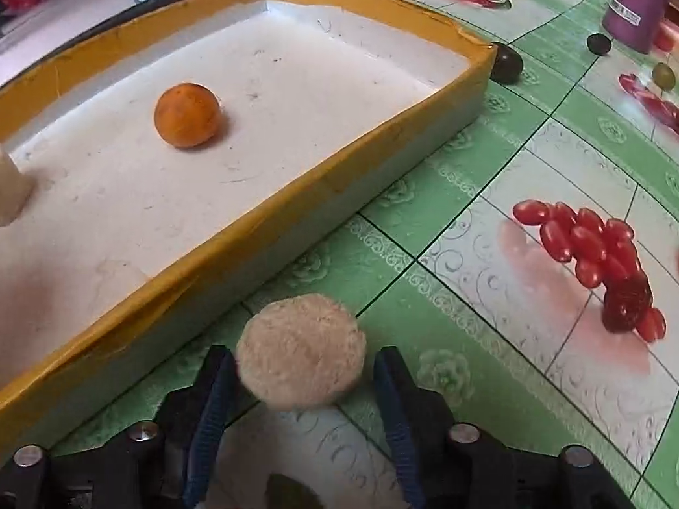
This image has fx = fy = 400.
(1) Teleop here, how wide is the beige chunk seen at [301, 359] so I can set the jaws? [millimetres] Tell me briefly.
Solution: For the beige chunk seen at [301, 359], the width is 36 millimetres.
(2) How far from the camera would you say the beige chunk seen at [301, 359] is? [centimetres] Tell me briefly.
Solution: In camera coordinates, the beige chunk seen at [301, 359] has a depth of 10.3 centimetres.
